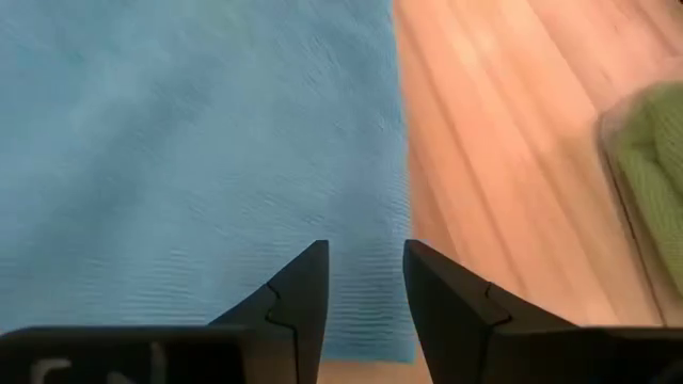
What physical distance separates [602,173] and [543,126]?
37mm

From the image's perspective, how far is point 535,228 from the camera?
0.497ft

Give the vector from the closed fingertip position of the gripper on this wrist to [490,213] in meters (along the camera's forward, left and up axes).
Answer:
(0.040, -0.054, 0.010)

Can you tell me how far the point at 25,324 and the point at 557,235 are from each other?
0.20 metres

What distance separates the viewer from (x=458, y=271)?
0.270 ft

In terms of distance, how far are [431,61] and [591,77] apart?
0.10 metres

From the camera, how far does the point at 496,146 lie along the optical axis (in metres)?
0.16

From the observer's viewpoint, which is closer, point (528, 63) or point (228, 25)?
point (228, 25)

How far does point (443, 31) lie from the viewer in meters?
0.18

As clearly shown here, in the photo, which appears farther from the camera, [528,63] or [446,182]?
[528,63]

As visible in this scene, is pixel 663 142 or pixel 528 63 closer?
pixel 663 142

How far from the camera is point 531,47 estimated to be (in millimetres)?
192

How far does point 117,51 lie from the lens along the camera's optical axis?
0.14 m

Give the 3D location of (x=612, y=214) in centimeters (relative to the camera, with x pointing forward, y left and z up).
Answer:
(16.3, -12.9, -1.0)

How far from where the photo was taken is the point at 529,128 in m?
0.17

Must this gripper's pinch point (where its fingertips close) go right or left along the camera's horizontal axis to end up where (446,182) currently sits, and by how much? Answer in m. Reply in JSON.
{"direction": "right", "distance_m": 0.035}

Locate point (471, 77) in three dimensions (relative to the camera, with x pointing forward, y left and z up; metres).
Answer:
(0.175, -0.066, 0.059)

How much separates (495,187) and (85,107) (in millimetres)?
172

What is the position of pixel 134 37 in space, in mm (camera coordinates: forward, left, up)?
(144, 87, 65)

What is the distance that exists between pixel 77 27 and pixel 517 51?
0.21 metres

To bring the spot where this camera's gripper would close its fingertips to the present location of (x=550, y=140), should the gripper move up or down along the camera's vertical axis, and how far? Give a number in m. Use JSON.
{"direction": "up", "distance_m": 0.045}

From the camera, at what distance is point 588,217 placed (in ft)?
0.52

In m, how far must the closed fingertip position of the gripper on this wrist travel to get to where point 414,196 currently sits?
0.04

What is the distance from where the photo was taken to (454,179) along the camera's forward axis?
15.2 cm

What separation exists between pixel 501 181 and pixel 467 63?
66 mm
